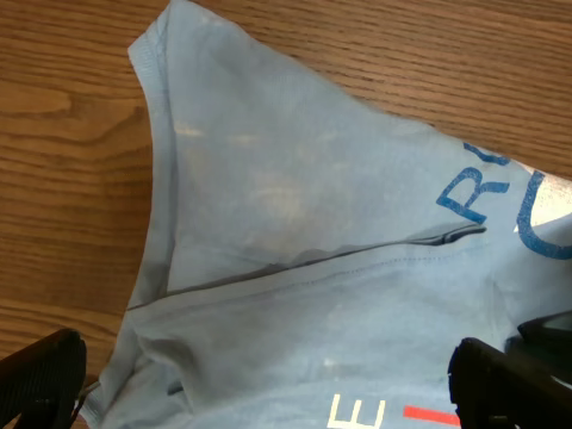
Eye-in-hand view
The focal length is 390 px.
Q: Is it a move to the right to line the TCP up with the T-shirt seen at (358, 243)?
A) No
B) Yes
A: B
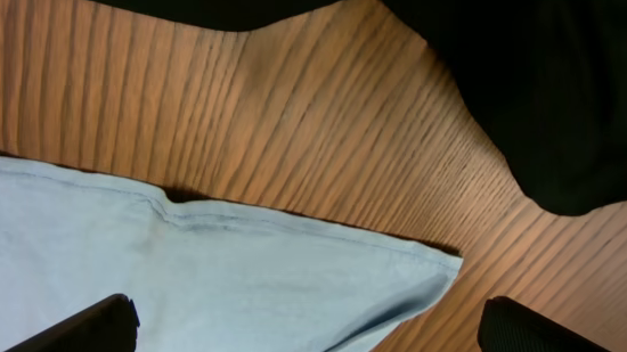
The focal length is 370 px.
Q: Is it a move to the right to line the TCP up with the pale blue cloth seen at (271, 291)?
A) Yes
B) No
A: B
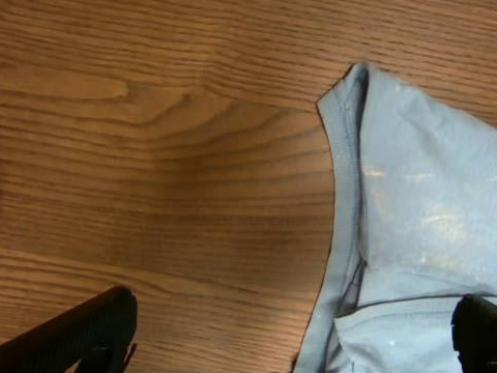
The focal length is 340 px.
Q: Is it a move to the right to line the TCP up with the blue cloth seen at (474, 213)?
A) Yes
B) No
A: A
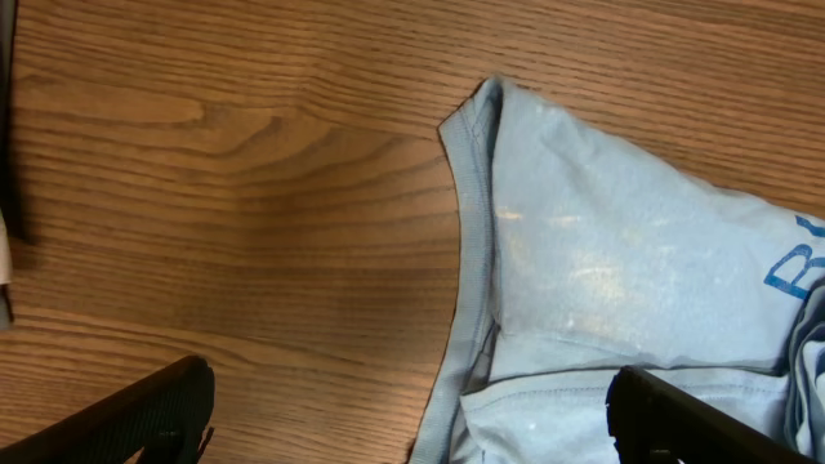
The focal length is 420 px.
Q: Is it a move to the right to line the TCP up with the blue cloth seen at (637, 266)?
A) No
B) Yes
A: B
